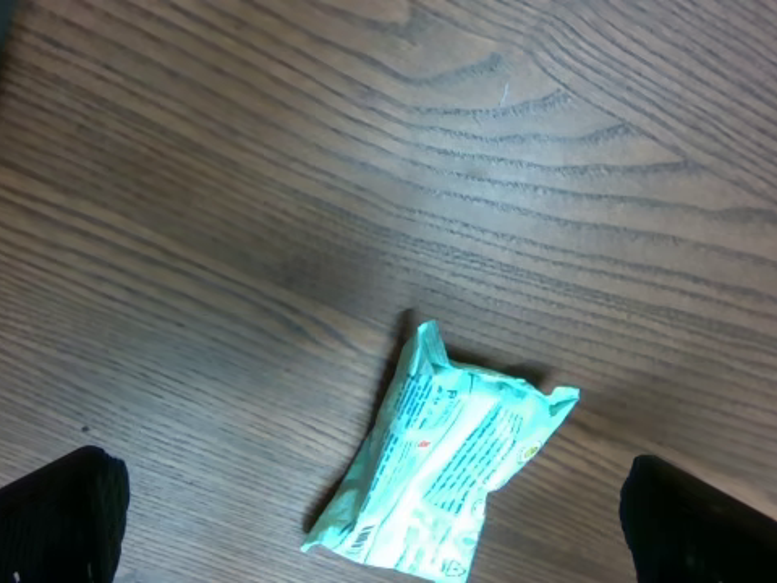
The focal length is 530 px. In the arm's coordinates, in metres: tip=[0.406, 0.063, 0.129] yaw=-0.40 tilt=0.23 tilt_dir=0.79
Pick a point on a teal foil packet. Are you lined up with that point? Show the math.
Teal foil packet: pixel (467, 421)
Going straight down, the gripper lands at: (340, 295)
Offset right in the picture ~ 0.050 m
Offset up in the picture ~ -0.045 m
Picture right, in the arm's axes = (cos(yaw), sin(yaw)) = (cos(-0.40), sin(-0.40)) = (0.921, -0.389)
Picture up, in the arm's axes = (-sin(yaw), cos(yaw)) = (0.389, 0.921)
Move = offset right * picture right + offset up * picture up = 0.050 * (0.921, -0.389) + (-0.045) * (0.389, 0.921) = (0.029, -0.061) m
New position = tip + move = (0.406, 0.063) + (0.029, -0.061) = (0.435, 0.002) m
Length of the move = sqrt(0.029**2 + (-0.061)**2) = 0.068 m
Lined up (within 0.02 m)? 0.068 >= 0.02, so no
